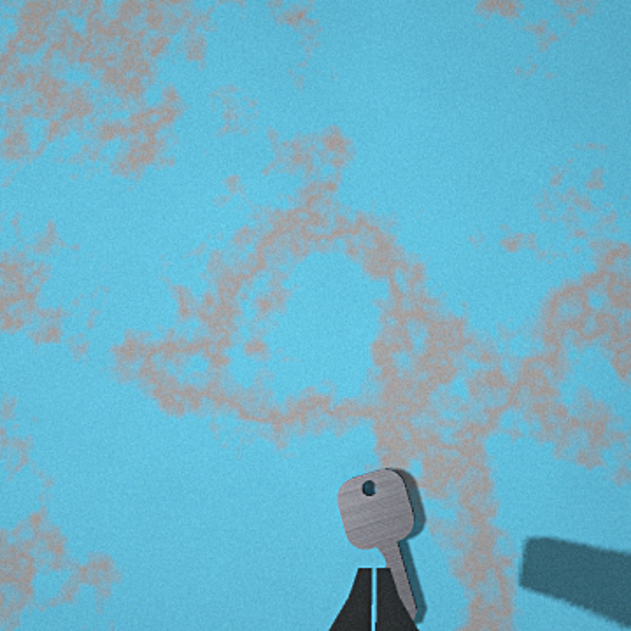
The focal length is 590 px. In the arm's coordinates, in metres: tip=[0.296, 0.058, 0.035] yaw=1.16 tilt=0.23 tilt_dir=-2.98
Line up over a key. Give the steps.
Key: pixel (381, 523)
Going straight down, the gripper lands at: (391, 552)
Gap right in the picture ≈ -0.002 m
Gap up in the picture ≈ 0.007 m
Picture right, in the arm's axes = (cos(yaw), sin(yaw)) = (cos(1.16), sin(1.16)) = (0.399, 0.917)
Picture up, in the arm's axes = (-sin(yaw), cos(yaw)) = (-0.917, 0.399)
Move = gap right * picture right + gap up * picture up = -0.002 * (0.399, 0.917) + 0.007 * (-0.917, 0.399) = (-0.007, 0.001) m
New position = tip + move = (0.296, 0.058) + (-0.007, 0.001) = (0.289, 0.059) m
Distance to move = sqrt((-0.007)^2 + 0.001^2) = 0.007 m
Lined up to begin with (within 0.02 m)? 0.007 < 0.02, so yes
